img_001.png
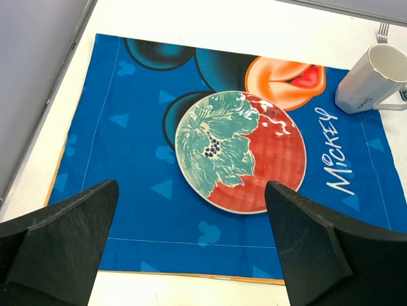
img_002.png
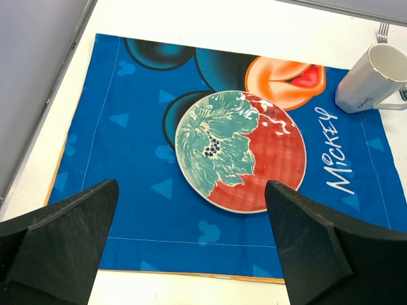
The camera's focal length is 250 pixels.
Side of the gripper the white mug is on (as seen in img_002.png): right
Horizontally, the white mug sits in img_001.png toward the right.
